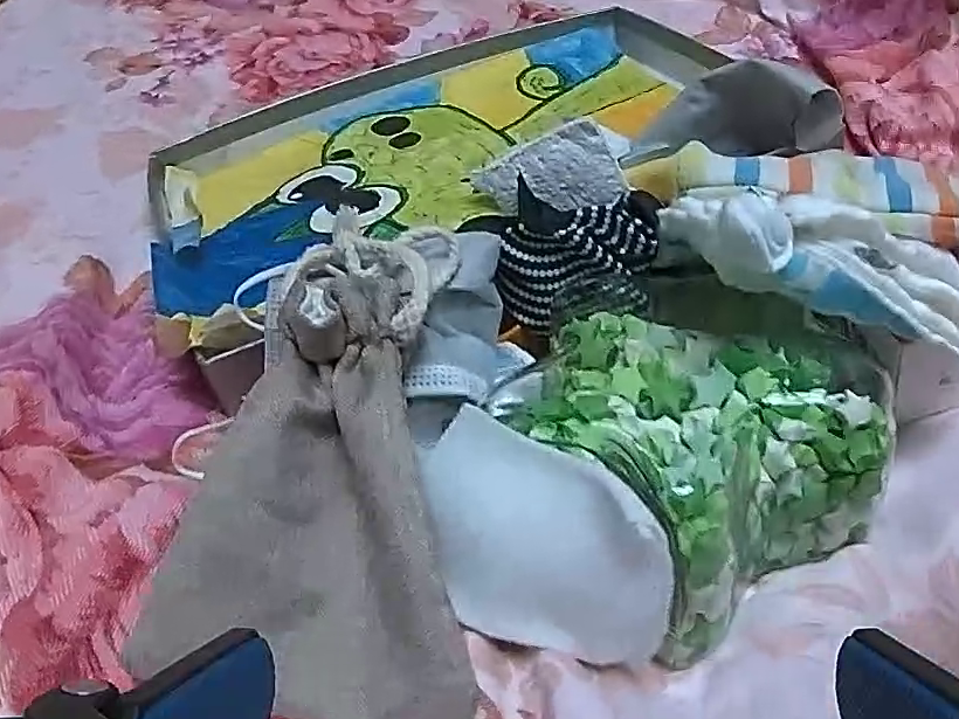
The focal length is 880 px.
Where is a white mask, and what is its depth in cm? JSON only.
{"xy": [545, 558], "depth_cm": 23.8}
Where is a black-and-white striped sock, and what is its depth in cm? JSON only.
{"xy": [566, 261], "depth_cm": 33.4}
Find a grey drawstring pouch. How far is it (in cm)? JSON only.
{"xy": [311, 510], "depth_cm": 25.7}
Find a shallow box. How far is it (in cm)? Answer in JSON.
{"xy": [404, 146], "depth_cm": 52.6}
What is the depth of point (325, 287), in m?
0.26
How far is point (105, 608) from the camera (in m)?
0.26
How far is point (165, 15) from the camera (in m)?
0.64
